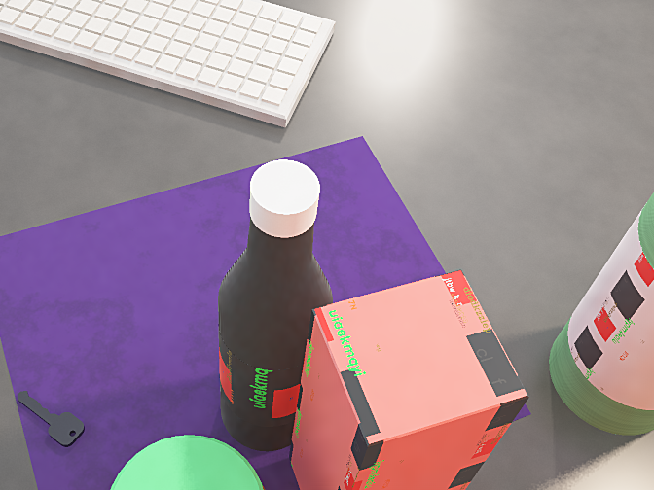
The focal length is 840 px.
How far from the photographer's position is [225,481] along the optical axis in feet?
1.327

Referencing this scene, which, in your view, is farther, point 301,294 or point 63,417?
point 63,417

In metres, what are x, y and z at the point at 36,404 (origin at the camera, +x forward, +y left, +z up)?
(0.530, 0.187, -0.103)

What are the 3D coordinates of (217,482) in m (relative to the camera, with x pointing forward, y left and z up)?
(0.404, 0.053, -0.115)

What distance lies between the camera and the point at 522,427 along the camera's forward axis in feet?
1.832

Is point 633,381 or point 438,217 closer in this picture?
point 633,381

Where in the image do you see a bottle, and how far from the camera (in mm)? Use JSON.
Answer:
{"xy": [270, 307], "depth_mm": 403}

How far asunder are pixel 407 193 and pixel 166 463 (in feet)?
1.076

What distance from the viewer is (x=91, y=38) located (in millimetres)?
708

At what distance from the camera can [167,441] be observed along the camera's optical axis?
1.355 feet

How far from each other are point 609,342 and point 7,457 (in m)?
0.373

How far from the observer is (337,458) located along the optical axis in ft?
1.316

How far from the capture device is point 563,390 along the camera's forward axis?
1.860ft

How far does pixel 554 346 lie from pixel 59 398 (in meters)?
0.335

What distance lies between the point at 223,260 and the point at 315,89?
19.3 cm

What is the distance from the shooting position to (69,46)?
0.704 meters

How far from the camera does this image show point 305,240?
0.375 m

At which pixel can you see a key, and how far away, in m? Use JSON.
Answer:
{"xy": [54, 421], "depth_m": 0.524}

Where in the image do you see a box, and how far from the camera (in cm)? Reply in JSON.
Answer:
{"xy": [402, 391], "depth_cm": 35.9}

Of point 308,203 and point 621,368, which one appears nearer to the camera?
point 308,203
